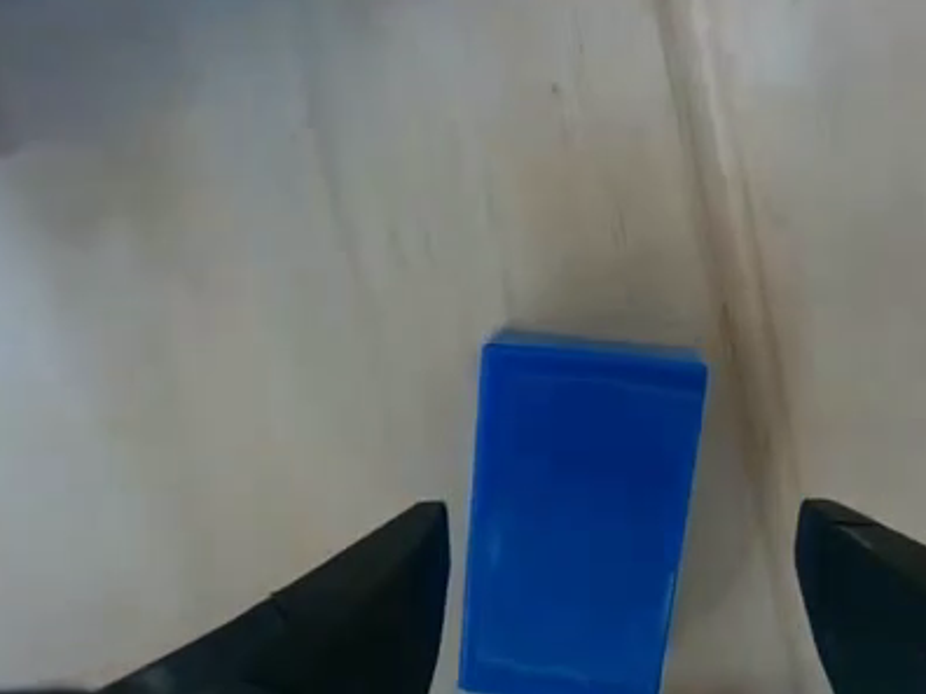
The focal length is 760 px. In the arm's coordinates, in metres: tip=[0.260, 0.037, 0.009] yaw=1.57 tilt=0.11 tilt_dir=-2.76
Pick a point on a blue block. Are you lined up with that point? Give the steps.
Blue block: at (583, 515)
Going straight down, the gripper lands at: (626, 514)
Gap right in the picture: about -0.007 m
Gap up in the picture: about 0.000 m
Picture right, in the arm's axes = (cos(yaw), sin(yaw)) = (cos(1.57), sin(1.57)) = (0.001, 1.000)
Picture up, in the arm's axes = (-sin(yaw), cos(yaw)) = (-1.000, 0.001)
Move = gap right * picture right + gap up * picture up = -0.007 * (0.001, 1.000) + 0.000 * (-1.000, 0.001) = (0.000, -0.007) m
Target = tip + move = (0.260, 0.037) + (0.000, -0.007) = (0.260, 0.030) m
Distance to move = sqrt(0.000^2 + (-0.007)^2) = 0.007 m
Lined up (within 0.02 m)? 0.007 < 0.02, so yes
